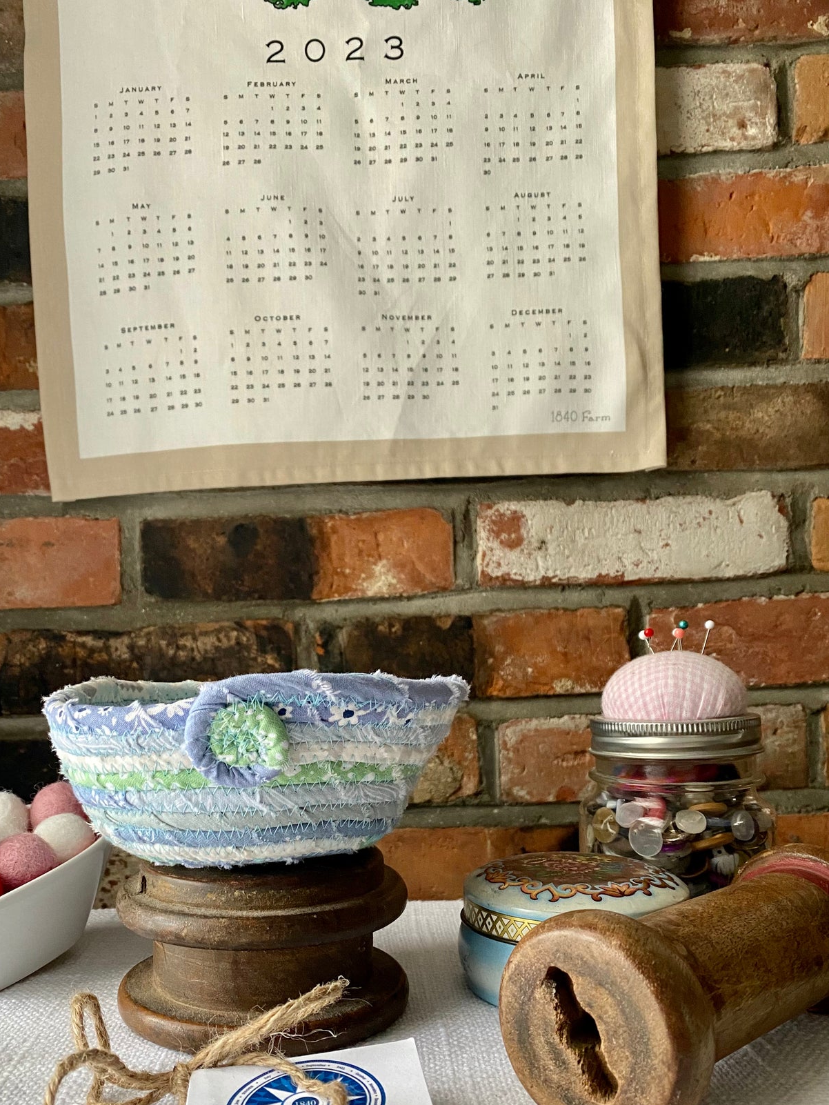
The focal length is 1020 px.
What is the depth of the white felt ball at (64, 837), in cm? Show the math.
Edges: (50, 816), (81, 852)
True span ≈ 3.3 cm
Apparent span = √((81 − 50)² + (852 − 816)²) = 48 px
Distance = focal length × true span ÷ apparent span = 1020 × 3.3 ÷ 48 = 70.1 cm
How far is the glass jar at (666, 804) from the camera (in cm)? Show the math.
Edges: (580, 810), (774, 810)
True span ≈ 13.4 cm
Apparent span = 774 − 580 = 194 px
Distance = focal length × true span ÷ apparent span = 1020 × 13.4 ÷ 194 = 70.5 cm
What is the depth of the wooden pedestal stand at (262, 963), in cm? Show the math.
Edges: (119, 987), (409, 989)
True span ≈ 16.0 cm
Apparent span = √((409 − 119)² + (989 − 987)²) = 290 px
Distance = focal length × true span ÷ apparent span = 1020 × 16.0 ÷ 290 = 56.3 cm
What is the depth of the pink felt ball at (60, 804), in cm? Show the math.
Edges: (30, 824), (87, 816)
True span ≈ 4.2 cm
Apparent span = √((87 − 30)² + (824 − 816)²) = 58 px
Distance = focal length × true span ÷ apparent span = 1020 × 4.2 ÷ 58 = 73.9 cm
